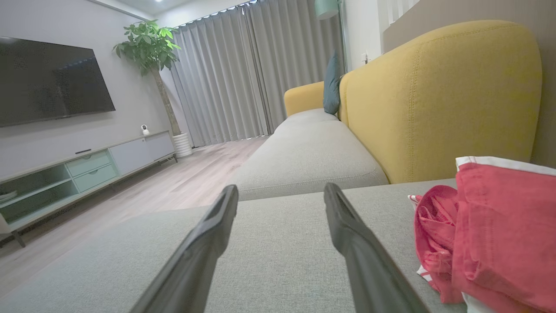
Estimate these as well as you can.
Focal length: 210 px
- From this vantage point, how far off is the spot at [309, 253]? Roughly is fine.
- 29 cm
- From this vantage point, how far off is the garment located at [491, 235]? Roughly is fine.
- 18 cm
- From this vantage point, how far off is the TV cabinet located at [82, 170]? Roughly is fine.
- 192 cm
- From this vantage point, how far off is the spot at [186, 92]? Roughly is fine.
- 395 cm
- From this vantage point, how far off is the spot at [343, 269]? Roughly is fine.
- 26 cm
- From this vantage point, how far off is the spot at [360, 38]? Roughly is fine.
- 218 cm
